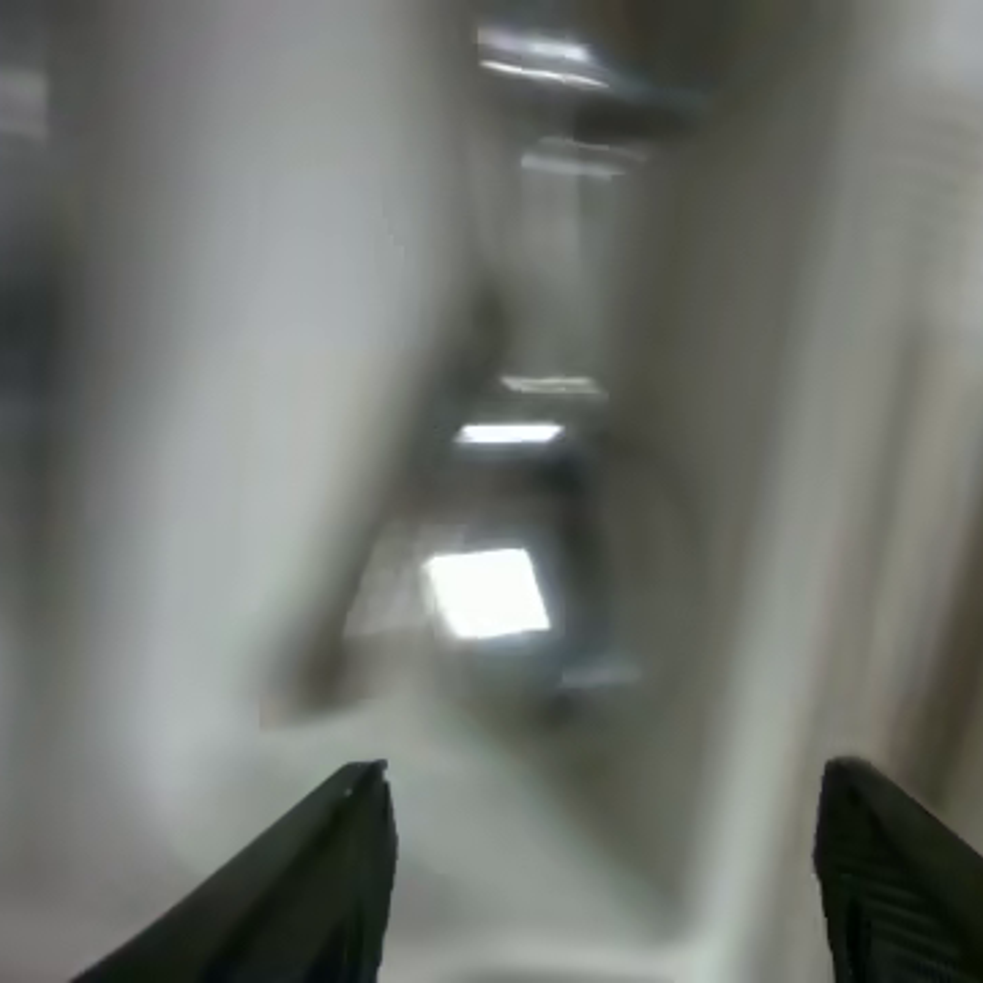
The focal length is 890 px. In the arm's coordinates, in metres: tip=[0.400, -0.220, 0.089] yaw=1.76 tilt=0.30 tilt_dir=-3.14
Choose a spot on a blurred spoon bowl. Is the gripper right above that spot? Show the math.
Blurred spoon bowl: at (487, 591)
Going straight down, the gripper lands at: (583, 586)
Offset right in the image ≈ -0.020 m
Offset up in the image ≈ 0.000 m
Image right, in the arm's axes = (cos(yaw), sin(yaw)) = (cos(1.76), sin(1.76)) = (-0.188, 0.982)
Image up, in the arm's axes = (-sin(yaw), cos(yaw)) = (-0.982, -0.188)
Move = offset right × image right + offset up × image up = -0.020 × (-0.188, 0.982) + 0.000 × (-0.982, -0.188) = (0.004, -0.020) m
Goal = tip + move = (0.400, -0.220) + (0.004, -0.020) = (0.404, -0.240) m
Distance to move = √(0.004² + (-0.020)²) = 0.02040 m
Lined up (within 0.02 m)? 0.02040 ≥ 0.02, so no
